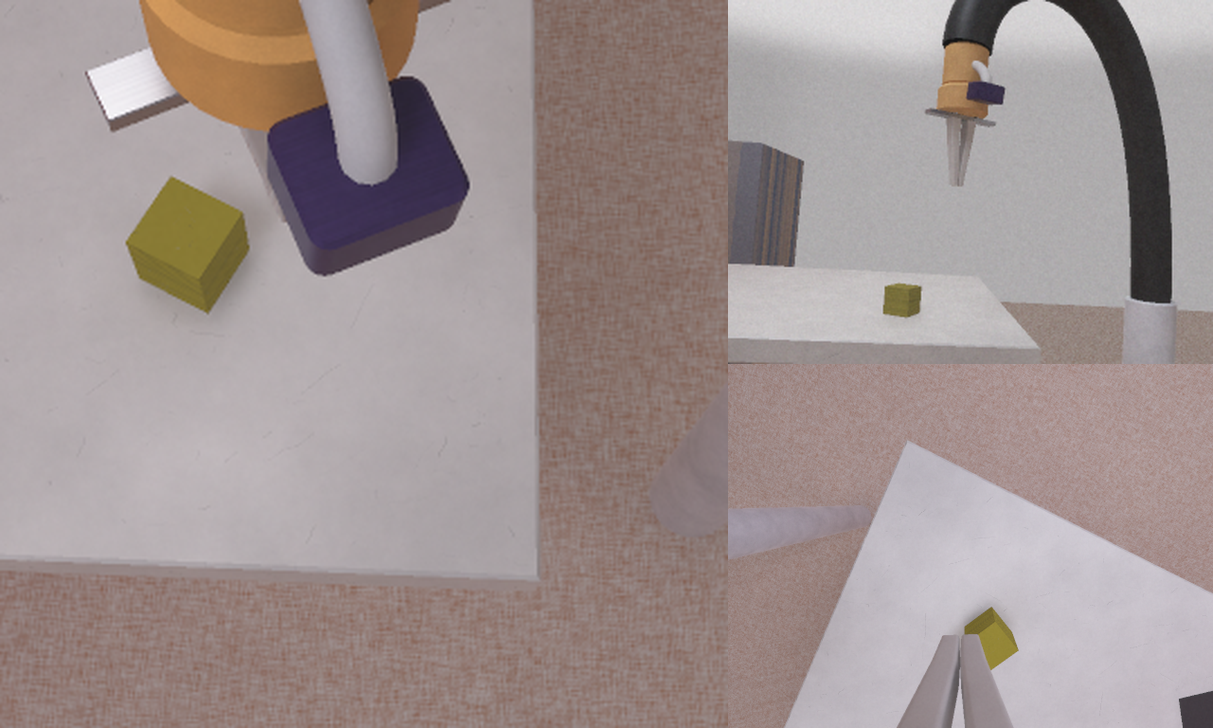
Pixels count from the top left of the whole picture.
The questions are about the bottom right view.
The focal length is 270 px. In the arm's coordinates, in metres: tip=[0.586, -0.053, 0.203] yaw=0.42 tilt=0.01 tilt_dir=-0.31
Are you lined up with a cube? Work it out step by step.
Cube: at (993, 637)
Going straight down, the gripper lands at: (963, 557)
Gap right in the picture ≈ 0.028 m
Gap up in the picture ≈ -0.077 m
Picture right, in the arm's axes = (cos(yaw), sin(yaw)) = (cos(0.42), sin(0.42)) = (0.913, 0.408)
Picture up, in the arm's axes = (-sin(yaw), cos(yaw)) = (-0.408, 0.913)
Move = gap right × picture right + gap up × picture up = 0.028 × (0.913, 0.408) + (-0.077) × (-0.408, 0.913) = (0.057, -0.059) m
Goal = tip + move = (0.586, -0.053) + (0.057, -0.059) = (0.643, -0.112) m
Distance to move = √(0.057² + (-0.059)²) = 0.082 m
Lined up (within 0.02 m)? 0.082 ≥ 0.02, so no
